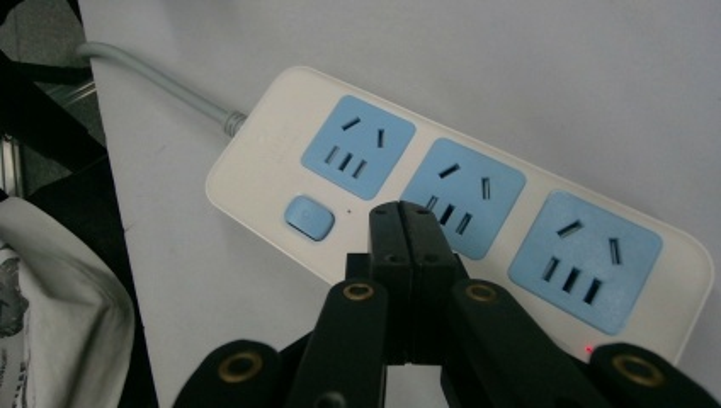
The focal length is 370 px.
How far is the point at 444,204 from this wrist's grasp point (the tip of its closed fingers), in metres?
0.03

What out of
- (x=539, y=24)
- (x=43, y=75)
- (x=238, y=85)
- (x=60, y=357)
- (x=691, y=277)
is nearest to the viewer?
(x=691, y=277)

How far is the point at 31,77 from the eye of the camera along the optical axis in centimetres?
122.5

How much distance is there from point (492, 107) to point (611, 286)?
0.290 feet

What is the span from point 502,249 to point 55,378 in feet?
0.94

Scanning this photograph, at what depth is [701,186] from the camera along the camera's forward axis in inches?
5.36

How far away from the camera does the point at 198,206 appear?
183 millimetres

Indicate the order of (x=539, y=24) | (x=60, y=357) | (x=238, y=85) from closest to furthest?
(x=539, y=24) < (x=238, y=85) < (x=60, y=357)

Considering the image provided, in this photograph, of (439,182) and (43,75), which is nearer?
(439,182)

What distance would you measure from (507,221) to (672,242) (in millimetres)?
46

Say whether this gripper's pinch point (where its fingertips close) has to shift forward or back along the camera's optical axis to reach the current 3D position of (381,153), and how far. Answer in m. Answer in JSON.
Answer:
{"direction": "forward", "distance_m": 0.025}

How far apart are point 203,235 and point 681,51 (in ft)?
0.74

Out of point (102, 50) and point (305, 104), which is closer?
point (305, 104)

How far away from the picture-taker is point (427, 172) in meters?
0.13

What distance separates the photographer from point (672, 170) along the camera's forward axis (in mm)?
140

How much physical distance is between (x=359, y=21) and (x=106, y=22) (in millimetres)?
174

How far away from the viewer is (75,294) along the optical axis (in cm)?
26.6

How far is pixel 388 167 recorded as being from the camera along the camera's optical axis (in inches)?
5.30

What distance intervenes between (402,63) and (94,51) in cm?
18.8

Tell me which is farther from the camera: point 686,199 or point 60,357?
point 60,357

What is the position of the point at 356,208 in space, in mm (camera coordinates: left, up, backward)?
(1, -2, -133)

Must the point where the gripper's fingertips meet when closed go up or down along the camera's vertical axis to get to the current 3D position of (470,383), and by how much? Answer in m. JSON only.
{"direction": "down", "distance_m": 0.023}

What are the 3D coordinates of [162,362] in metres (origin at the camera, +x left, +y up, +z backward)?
(0.088, -0.071, -0.163)

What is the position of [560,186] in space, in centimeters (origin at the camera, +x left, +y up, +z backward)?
(-6.5, 0.6, -12.0)

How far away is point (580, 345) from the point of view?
106 millimetres

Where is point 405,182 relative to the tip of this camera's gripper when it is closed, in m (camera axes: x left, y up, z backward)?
(-0.007, 0.014, -0.019)

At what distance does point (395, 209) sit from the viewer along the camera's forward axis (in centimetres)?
9.4
